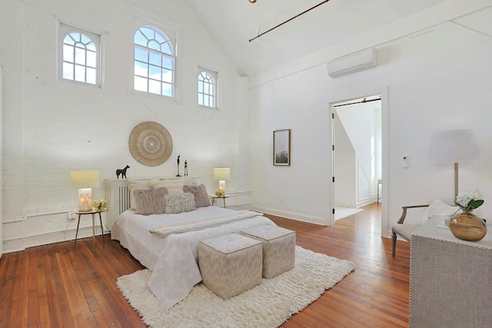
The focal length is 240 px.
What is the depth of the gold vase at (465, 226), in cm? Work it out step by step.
Endpoints: (448, 226), (486, 226)
Real size ≈ 22.1 cm
Size in the image = 486 - 448 = 38 px
Distance from the camera = focal length × real size / size in the image = 240 × 22.1 / 38 = 139.6 cm
